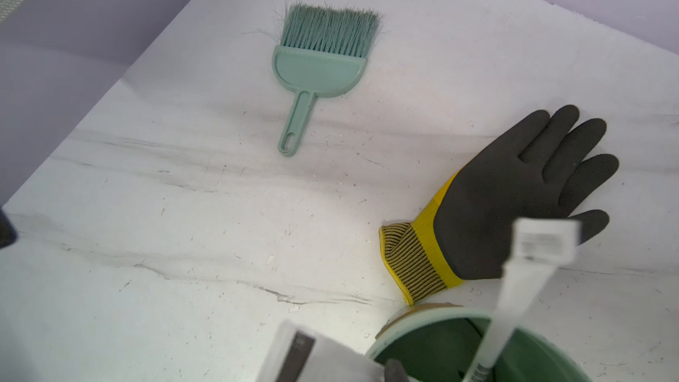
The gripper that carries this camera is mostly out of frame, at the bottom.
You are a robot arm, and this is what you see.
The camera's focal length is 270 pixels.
### What distance lies between the green hand brush at [320, 66] and the tips of the gripper?
Approx. 33.3 cm.

### vertical offset, wrist-cam image, gripper line to the leaning straw at [521, 274]
Up by 3.9 cm.

### Please report the distance between the fingertips and the pinched straw at [316, 378].
Approx. 3.9 cm.

### For the next grasp on the leaning straw at [521, 274], shift left or shift right?
Right.

